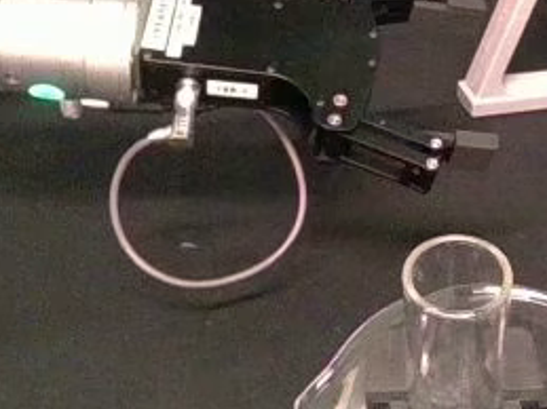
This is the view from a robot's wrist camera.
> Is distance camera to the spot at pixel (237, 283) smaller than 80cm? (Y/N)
Y
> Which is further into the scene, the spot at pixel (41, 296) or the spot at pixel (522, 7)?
That would be the spot at pixel (522, 7).
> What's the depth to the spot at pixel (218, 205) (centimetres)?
Looks like 43.6cm.
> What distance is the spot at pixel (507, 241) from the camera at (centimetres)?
Roughly 42.2cm from the viewpoint.
